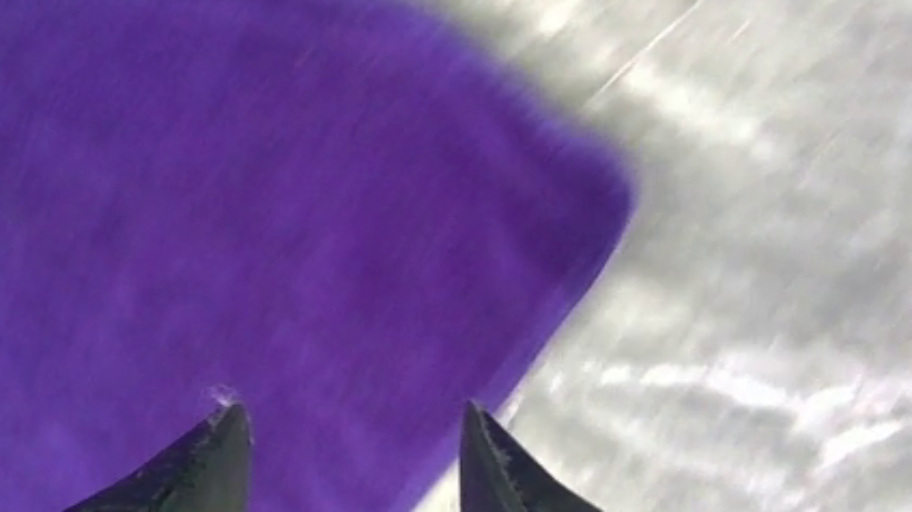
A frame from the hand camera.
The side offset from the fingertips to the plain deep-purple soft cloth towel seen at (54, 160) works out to 8.3 cm to the left.
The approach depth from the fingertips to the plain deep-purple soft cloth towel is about 9.6 cm.
